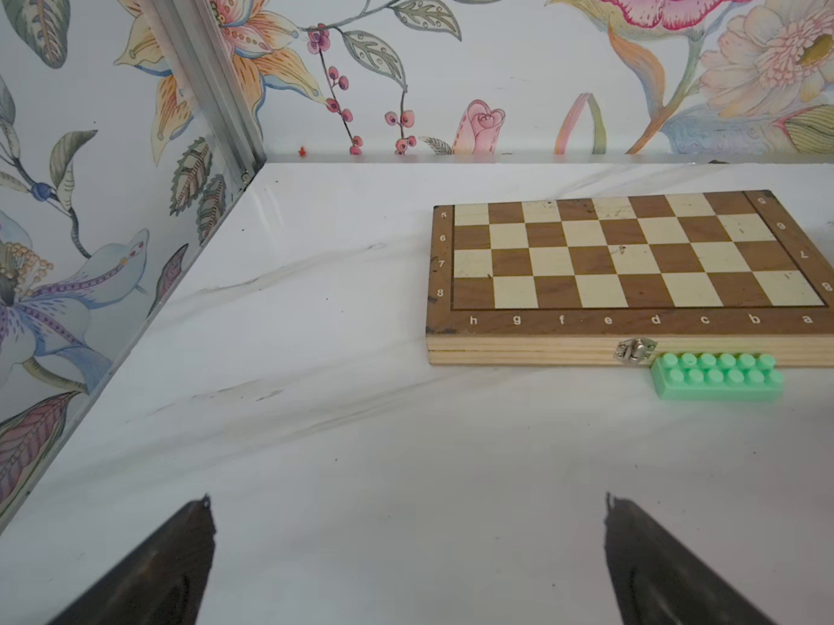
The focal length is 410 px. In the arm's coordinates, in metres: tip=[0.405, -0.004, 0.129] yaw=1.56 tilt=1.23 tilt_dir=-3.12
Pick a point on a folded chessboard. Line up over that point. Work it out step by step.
Folded chessboard: at (633, 257)
Going straight down, the gripper lands at: (441, 612)
Gap right in the image ~ 0.134 m
Gap up in the image ~ 0.164 m
Image right, in the arm's axes = (cos(yaw), sin(yaw)) = (cos(1.56), sin(1.56)) = (0.011, 1.000)
Image up, in the arm's axes = (-sin(yaw), cos(yaw)) = (-1.000, 0.011)
Move = gap right * image right + gap up * image up = 0.134 * (0.011, 1.000) + 0.164 * (-1.000, 0.011) = (-0.163, 0.136) m
Goal = tip + move = (0.405, -0.004) + (-0.163, 0.136) = (0.242, 0.132) m
Length of the move = sqrt((-0.163)**2 + 0.136**2) = 0.212 m
Lined up before the move (within 0.02 m)? 0.212 >= 0.02, so no
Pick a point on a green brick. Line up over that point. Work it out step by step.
Green brick: at (716, 376)
Going straight down, the gripper lands at: (441, 612)
Gap right in the image ~ 0.153 m
Gap up in the image ~ 0.091 m
Image right, in the arm's axes = (cos(yaw), sin(yaw)) = (cos(1.56), sin(1.56)) = (0.011, 1.000)
Image up, in the arm's axes = (-sin(yaw), cos(yaw)) = (-1.000, 0.011)
Move = gap right * image right + gap up * image up = 0.153 * (0.011, 1.000) + 0.091 * (-1.000, 0.011) = (-0.089, 0.154) m
Goal = tip + move = (0.405, -0.004) + (-0.089, 0.154) = (0.316, 0.150) m
Length of the move = sqrt((-0.089)**2 + 0.154**2) = 0.178 m
Lined up before the move (within 0.02 m)? 0.178 >= 0.02, so no
